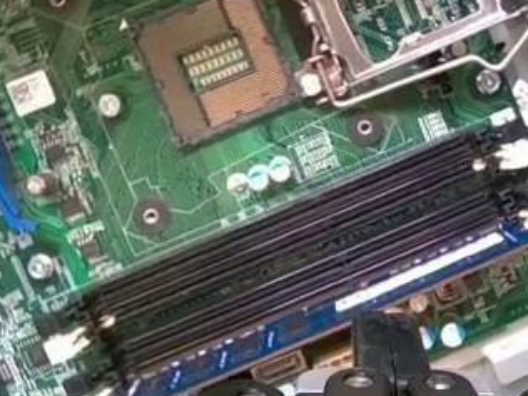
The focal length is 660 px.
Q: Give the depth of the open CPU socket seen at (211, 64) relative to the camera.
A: It's about 21.2 cm away.
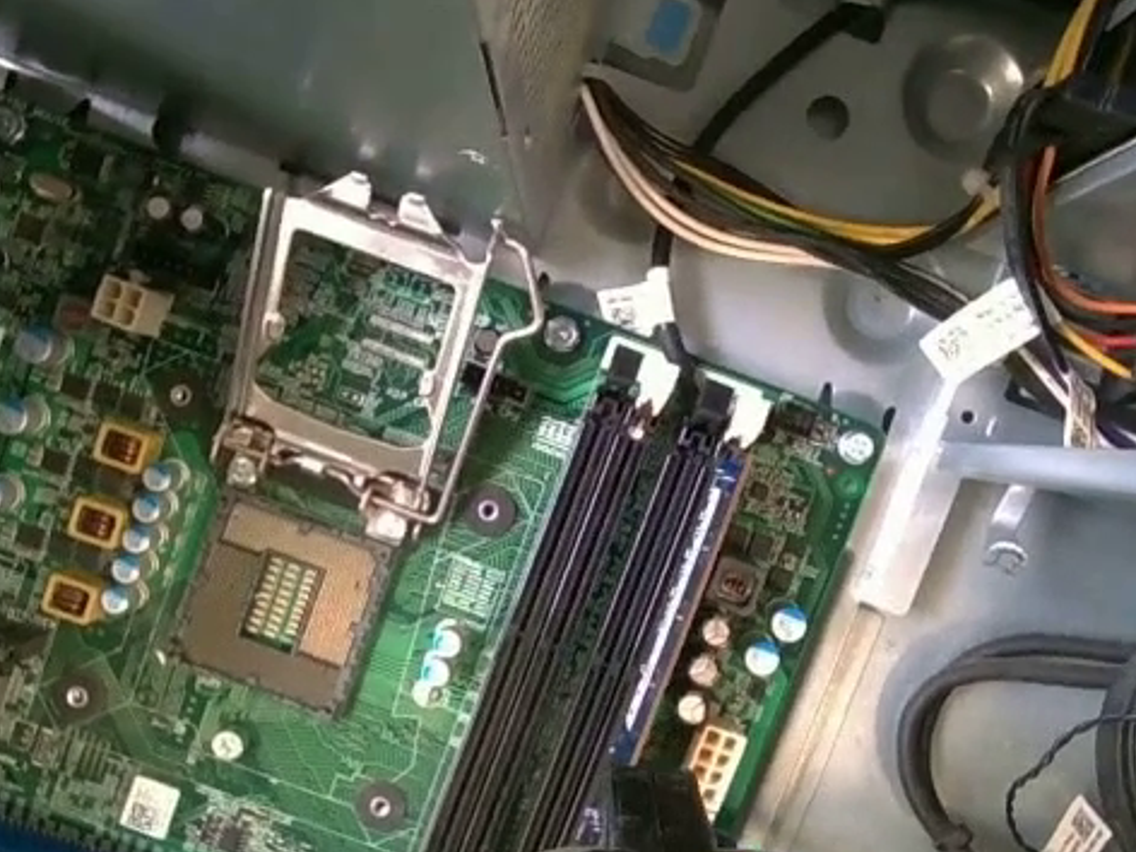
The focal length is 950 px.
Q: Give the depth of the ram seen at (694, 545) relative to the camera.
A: It's about 19.7 cm away.
